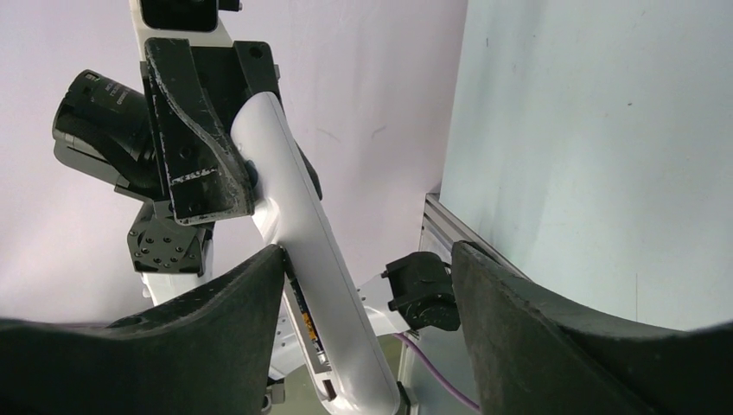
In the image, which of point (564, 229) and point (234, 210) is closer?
point (234, 210)

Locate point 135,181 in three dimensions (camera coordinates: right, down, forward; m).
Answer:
(-0.180, -0.022, 0.284)

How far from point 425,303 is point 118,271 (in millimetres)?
609

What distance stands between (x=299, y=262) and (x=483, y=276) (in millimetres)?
65

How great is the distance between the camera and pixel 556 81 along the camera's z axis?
1.309 feet

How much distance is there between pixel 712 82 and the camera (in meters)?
0.250

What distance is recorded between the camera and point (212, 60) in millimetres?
214

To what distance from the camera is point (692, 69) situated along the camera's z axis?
10.34 inches

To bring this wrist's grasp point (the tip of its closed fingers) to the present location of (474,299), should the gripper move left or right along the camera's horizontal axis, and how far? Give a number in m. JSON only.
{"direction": "right", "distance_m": 0.035}

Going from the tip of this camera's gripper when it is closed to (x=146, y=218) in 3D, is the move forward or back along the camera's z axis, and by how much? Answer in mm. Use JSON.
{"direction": "forward", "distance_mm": 153}

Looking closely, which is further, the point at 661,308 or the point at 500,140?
the point at 500,140

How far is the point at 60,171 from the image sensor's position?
24.61 inches

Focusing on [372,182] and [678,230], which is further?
[372,182]

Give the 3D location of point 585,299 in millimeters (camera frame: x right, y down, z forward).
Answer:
(209, 87, 356)

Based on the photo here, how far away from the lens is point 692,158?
10.31 inches

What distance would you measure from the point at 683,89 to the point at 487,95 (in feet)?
0.939

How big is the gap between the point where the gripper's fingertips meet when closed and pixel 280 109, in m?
0.072

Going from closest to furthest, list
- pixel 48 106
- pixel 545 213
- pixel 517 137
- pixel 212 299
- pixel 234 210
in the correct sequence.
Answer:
pixel 212 299
pixel 234 210
pixel 545 213
pixel 517 137
pixel 48 106

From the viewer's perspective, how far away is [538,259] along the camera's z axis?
42.5cm

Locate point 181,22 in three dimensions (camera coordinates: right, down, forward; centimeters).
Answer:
(-11.2, -11.2, 22.0)

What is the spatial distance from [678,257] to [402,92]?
519 mm

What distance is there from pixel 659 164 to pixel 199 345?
339mm

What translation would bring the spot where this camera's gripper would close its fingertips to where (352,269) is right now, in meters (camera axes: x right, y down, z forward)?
(-0.037, 0.112, 0.649)

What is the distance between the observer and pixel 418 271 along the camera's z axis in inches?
17.60

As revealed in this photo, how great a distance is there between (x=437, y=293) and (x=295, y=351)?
187mm

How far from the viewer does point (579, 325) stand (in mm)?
68

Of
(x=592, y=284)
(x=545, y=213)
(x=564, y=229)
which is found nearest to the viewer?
(x=592, y=284)
